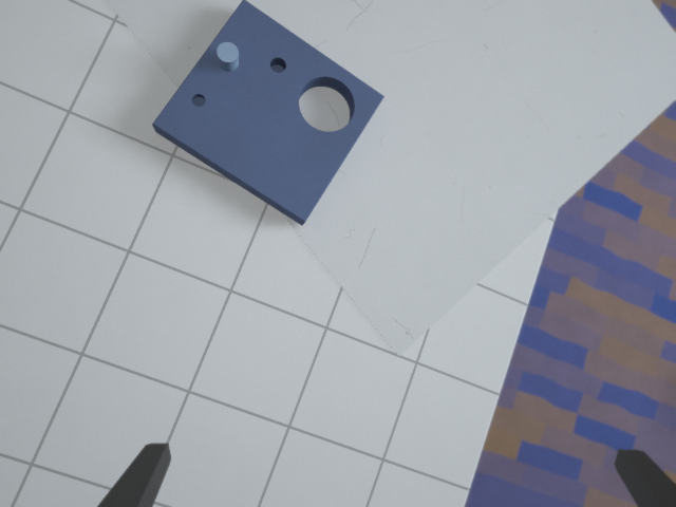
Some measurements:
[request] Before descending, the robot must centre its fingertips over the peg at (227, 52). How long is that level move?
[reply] 14cm
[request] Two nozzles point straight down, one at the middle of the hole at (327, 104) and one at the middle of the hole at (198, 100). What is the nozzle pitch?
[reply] 5cm
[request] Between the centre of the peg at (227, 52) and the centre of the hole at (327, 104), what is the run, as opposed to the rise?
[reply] 4cm
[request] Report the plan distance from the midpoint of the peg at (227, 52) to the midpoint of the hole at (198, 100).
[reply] 2cm
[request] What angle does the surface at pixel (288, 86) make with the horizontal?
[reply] 0 deg
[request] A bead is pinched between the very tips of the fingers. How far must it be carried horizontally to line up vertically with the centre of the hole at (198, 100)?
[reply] 13cm
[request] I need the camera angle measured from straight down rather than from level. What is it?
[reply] 12 deg
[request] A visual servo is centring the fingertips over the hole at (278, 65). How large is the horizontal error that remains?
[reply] 14cm
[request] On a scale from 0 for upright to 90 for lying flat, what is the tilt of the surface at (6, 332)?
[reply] 90 deg
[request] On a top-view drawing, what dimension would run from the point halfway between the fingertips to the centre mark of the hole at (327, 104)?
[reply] 12cm
